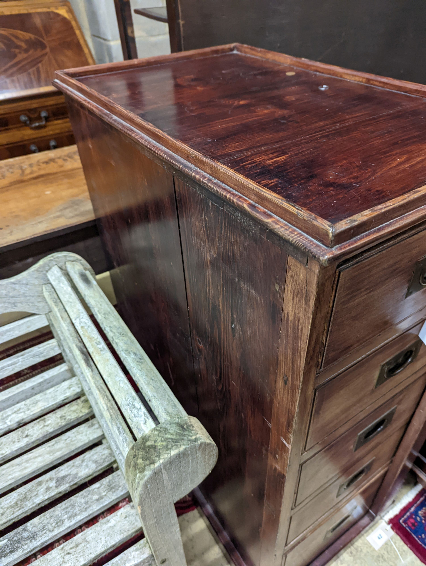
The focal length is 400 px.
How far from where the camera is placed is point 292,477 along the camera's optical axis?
679 mm

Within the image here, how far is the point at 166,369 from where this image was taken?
1080 millimetres

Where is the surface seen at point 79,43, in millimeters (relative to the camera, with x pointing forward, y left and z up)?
(1595, 535, 957)

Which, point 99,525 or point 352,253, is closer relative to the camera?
point 352,253

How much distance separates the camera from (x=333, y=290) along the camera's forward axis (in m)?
0.46

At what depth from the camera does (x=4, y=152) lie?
1.42 metres

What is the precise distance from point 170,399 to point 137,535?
0.72 m

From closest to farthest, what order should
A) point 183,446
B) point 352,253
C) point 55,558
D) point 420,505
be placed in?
point 352,253 → point 183,446 → point 55,558 → point 420,505

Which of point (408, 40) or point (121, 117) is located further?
point (408, 40)

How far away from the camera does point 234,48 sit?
111cm

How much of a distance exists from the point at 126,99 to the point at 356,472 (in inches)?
36.9

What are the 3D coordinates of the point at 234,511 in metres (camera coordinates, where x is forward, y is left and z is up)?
(0.97, -0.05, -0.56)

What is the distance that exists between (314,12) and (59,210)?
974 millimetres

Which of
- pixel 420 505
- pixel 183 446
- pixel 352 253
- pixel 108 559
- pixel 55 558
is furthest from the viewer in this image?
pixel 420 505

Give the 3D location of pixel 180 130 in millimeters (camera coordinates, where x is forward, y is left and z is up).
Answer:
(647, 53, 249)

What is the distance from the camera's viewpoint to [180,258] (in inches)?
28.4

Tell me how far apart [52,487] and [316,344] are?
0.75 meters

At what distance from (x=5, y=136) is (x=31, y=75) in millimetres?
263

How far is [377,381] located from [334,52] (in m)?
0.98

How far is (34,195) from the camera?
4.58ft

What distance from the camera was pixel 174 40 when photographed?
1134mm

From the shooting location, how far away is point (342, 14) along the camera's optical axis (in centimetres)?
111

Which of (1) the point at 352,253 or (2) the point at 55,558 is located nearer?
(1) the point at 352,253
